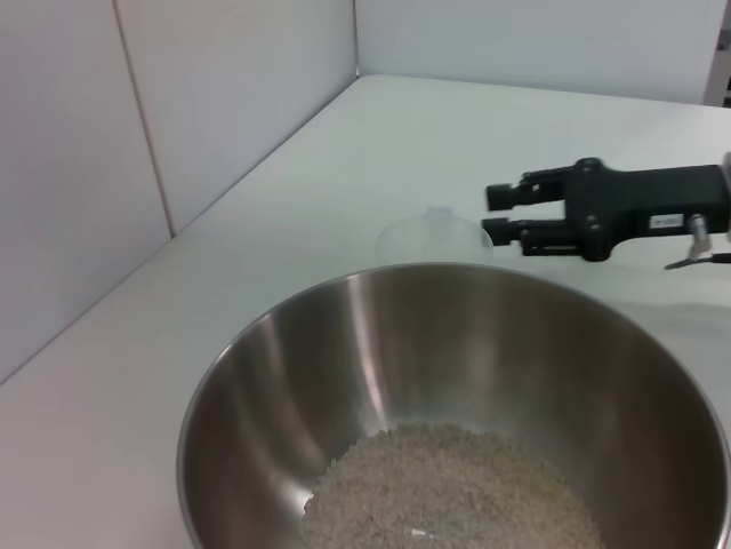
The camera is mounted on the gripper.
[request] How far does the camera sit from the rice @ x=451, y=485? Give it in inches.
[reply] 14 in.
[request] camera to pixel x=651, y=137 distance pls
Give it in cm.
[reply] 67 cm.
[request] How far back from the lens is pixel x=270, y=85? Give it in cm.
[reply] 67 cm.
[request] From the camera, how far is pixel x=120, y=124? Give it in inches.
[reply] 20 in.
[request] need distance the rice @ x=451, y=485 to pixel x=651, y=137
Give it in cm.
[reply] 45 cm.
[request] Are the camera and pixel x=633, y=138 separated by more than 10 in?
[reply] Yes.
